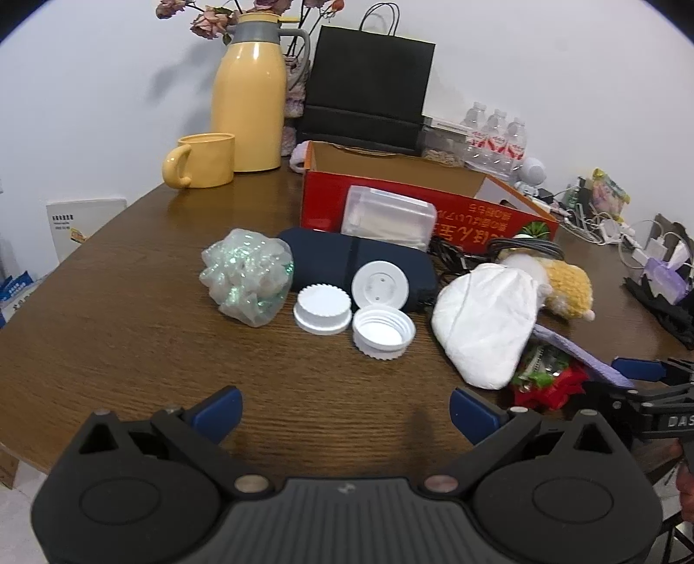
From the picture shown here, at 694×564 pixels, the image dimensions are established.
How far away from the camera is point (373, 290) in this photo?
0.23 metres

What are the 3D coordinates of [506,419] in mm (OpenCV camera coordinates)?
(54, 36, 97)

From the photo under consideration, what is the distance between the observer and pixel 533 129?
0.68m

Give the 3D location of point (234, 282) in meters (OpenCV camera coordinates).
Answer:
(-0.071, -0.019, 0.193)

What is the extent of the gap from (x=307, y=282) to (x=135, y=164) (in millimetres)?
854

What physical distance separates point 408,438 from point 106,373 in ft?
0.62

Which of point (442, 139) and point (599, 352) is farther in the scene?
point (442, 139)

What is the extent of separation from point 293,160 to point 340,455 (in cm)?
51.4

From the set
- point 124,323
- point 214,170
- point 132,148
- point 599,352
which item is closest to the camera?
point 124,323

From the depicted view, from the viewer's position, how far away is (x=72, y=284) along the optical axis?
215 millimetres

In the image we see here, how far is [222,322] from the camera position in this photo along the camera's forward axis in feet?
0.70

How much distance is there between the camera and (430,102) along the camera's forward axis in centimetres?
65.8

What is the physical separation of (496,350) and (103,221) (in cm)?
112.4

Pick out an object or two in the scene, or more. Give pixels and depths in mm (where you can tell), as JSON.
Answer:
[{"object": "white cloth bag", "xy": [486, 325], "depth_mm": 214}, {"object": "yellow mug", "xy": [203, 160], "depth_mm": 404}, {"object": "round disc", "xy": [379, 284], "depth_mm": 229}, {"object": "ribbed cap", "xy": [322, 309], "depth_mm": 215}, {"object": "red artificial flower", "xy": [554, 388], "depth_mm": 165}, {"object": "crumpled clear bag", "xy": [247, 277]}]

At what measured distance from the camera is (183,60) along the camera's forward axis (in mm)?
552

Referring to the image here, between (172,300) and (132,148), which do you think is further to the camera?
(132,148)

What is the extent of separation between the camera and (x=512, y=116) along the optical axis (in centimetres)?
66.0

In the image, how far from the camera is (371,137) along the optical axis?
62.1 centimetres
